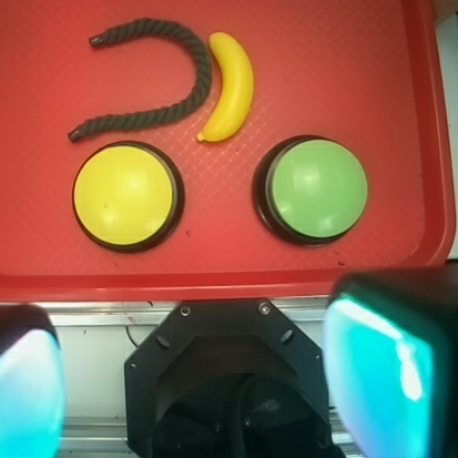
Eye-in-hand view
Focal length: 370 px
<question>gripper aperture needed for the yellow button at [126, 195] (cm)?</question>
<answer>7.1 centimeters</answer>
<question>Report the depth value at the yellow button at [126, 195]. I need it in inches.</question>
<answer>10.1 inches</answer>
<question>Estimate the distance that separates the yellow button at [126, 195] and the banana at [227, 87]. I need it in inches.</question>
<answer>4.3 inches</answer>
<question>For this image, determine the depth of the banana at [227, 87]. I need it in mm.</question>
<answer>274 millimeters</answer>
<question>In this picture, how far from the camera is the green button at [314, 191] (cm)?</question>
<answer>25.4 centimeters</answer>
